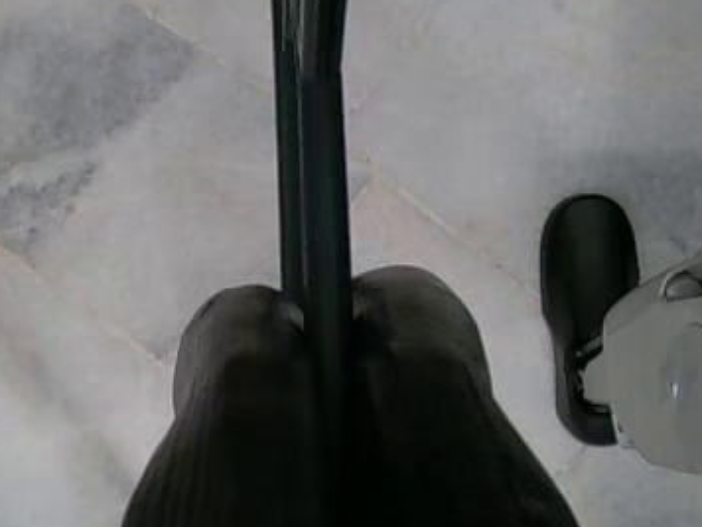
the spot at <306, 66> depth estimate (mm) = 83
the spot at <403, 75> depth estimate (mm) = 642
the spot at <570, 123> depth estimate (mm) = 635
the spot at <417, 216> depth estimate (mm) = 660
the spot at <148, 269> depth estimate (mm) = 692
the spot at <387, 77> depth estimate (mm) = 643
